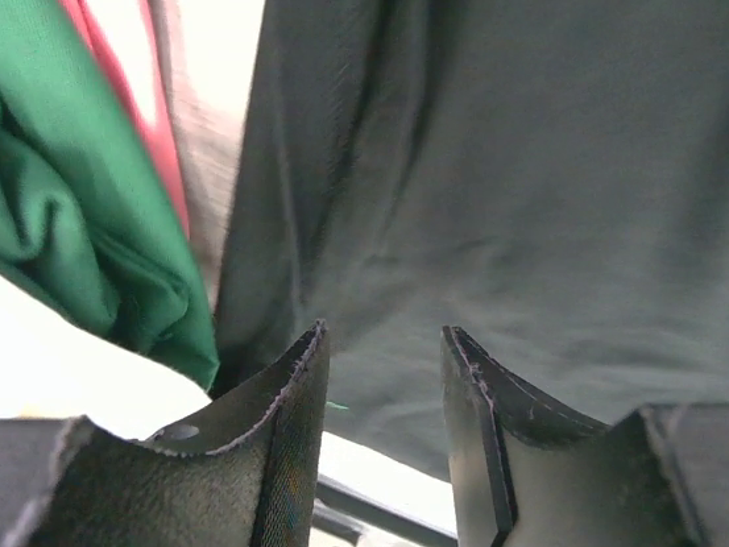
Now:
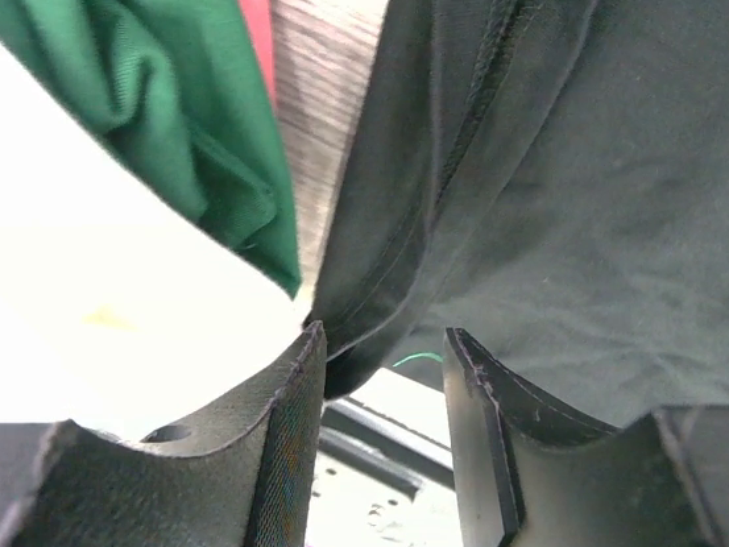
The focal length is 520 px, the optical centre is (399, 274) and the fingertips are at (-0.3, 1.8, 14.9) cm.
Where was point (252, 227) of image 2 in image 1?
[167, 321]
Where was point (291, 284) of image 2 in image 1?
[207, 370]
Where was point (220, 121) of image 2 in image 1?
[129, 233]
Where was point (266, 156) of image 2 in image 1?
[175, 258]
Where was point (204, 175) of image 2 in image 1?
[118, 280]
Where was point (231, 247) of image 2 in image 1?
[143, 347]
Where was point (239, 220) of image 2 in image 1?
[153, 317]
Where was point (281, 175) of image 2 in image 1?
[190, 273]
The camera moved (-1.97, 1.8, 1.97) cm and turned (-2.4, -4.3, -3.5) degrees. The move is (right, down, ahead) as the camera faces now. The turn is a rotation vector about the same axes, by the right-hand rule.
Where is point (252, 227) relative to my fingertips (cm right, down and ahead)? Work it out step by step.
In image 1: (167, 321)
Lens distortion: small
With the camera's turn undone = (167, 321) rotated by (2.4, 4.3, 3.5) degrees = (211, 285)
Parallax in y = 285 - 227 = 58 px
Pixels from centre = 285 - 274 = 11 px
Depth = (focal length * move down - pixels from centre * move ahead) / parallax = (520 * 1.8 - 11 * 1.97) / 58 = (936 - 21.67) / 58 = 914.33 / 58 = 15.8 cm
Right of the camera = (x - centre x) * depth / focal length = (252 - 399) * 15.8 / 520 = -4.5 cm
Down from the camera = (y - centre y) * depth / focal length = (227 - 274) * 15.8 / 520 = -1.4 cm
From the fingertips = (right, down, depth) - fingertips = (-4.5, -1.4, 15.8) - (-0.3, 1.8, 14.9) = (-4.2, -3.2, 0.9) cm
If I closed now, would that point be between the fingertips? no
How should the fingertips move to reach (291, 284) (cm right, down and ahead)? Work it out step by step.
In image 1: (207, 370)
Lens distortion: small
With the camera's turn undone = (207, 370) rotated by (2.4, 4.3, 3.5) degrees = (247, 335)
Parallax in y = 335 - 284 = 51 px
Pixels from centre = 335 - 274 = 61 px
Depth = (focal length * move down - pixels from centre * move ahead) / parallax = (520 * 1.8 - 61 * 1.97) / 51 = (936 - 120.17) / 51 = 815.83 / 51 = 16.0 cm
Right of the camera = (x - centre x) * depth / focal length = (291 - 399) * 16.0 / 520 = -3.3 cm
Down from the camera = (y - centre y) * depth / focal length = (284 - 274) * 16.0 / 520 = 0.3 cm
From the fingertips = (right, down, depth) - fingertips = (-3.3, 0.3, 16.0) - (-0.3, 1.8, 14.9) = (-3.0, -1.5, 1.1) cm
If I closed now, would that point be between the fingertips? no
